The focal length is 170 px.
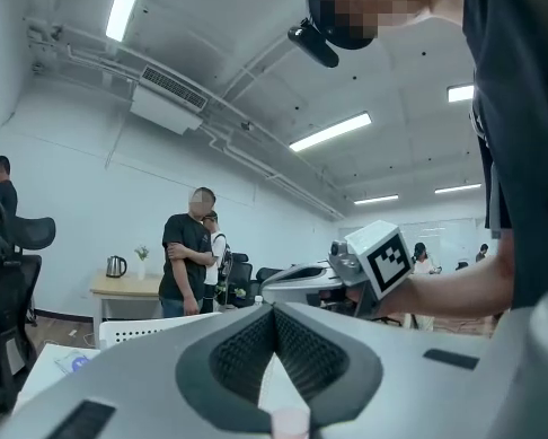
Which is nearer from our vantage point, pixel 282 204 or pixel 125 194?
pixel 125 194

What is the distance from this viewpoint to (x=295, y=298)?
0.639 ft

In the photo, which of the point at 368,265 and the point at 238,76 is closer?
the point at 368,265

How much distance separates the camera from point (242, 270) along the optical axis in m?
3.07

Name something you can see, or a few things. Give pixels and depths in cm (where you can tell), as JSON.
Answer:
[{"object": "side desk", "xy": [132, 287], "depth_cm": 121.9}, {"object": "kettle", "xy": [115, 265]}]

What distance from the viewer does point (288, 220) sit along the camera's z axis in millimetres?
4476

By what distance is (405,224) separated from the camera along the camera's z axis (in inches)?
182.24

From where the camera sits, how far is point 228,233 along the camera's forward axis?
3.17 meters

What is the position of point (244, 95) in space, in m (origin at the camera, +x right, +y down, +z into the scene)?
(-0.503, -2.108, 2.478)

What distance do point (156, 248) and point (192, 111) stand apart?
81.25 inches

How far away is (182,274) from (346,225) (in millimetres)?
5914

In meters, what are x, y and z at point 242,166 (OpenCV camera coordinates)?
(-0.675, -1.158, 3.568)

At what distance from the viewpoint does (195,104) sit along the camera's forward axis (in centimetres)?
187.6

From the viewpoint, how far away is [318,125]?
311.5 centimetres

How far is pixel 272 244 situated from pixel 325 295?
378.9 centimetres

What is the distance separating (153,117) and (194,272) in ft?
7.77

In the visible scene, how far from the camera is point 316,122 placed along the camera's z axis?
3.03 m

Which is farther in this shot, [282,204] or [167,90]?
[282,204]
